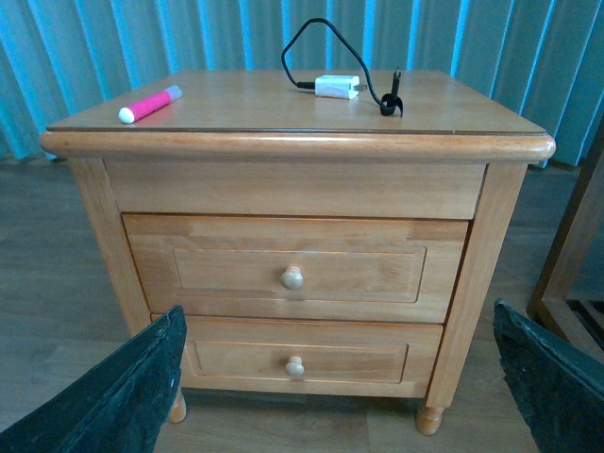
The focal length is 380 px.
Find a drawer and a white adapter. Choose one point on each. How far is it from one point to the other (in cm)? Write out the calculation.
Drawer: pixel (219, 266), depth ≈ 43.1 cm
White adapter: pixel (343, 87), depth ≈ 44.9 cm
Difference across the image ≈ 25.7 cm
Depth difference = 44.9 - 43.1 = 1.8 cm
Straight-line distance = sqrt(difference across the image^2 + depth difference^2) = sqrt(25.7^2 + 1.8^2) = 25.8 cm
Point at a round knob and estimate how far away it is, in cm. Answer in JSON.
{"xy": [293, 278], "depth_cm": 41.3}
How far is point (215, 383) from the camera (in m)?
0.548
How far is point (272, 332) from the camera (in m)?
0.482
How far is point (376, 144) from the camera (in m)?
0.333
